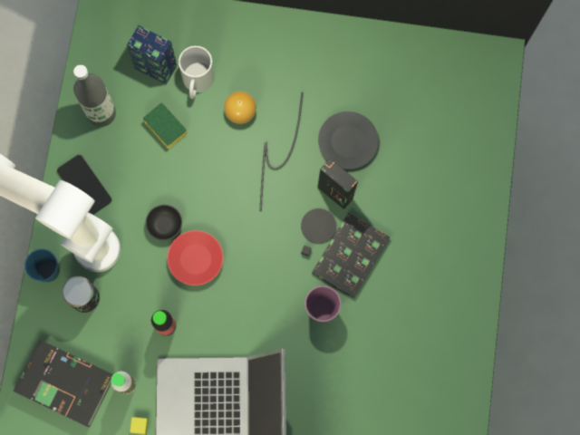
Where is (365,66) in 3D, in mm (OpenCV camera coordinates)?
(200, -400, 2773)

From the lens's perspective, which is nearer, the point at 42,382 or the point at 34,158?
the point at 42,382

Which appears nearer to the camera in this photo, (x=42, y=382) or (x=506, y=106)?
(x=42, y=382)

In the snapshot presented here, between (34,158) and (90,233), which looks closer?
(90,233)

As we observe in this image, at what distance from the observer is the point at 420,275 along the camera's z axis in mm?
2647

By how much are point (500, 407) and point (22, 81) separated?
1836mm

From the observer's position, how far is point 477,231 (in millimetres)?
2675

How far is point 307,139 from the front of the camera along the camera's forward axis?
2.726 metres

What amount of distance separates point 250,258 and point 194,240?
0.150 meters

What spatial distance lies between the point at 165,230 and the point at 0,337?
33.89 inches

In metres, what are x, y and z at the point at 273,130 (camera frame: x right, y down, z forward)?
(-0.044, -0.228, 2.730)

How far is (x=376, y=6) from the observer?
8.948 feet

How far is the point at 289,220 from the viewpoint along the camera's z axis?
8.778 feet

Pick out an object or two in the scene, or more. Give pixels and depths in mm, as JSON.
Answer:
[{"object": "bowl", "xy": [163, 222], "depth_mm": 2667}, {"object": "book", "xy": [351, 255], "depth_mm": 2642}]

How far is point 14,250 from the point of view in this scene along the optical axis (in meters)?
3.274

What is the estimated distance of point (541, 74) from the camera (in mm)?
3427

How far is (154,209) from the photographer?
265.4 cm

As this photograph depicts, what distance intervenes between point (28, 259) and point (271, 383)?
675mm
